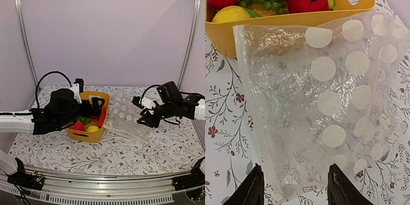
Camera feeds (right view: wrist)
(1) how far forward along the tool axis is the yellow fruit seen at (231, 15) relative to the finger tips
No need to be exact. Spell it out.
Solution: eight inches
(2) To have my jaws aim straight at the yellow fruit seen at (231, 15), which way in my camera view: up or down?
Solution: up
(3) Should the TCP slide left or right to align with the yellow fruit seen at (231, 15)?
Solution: left
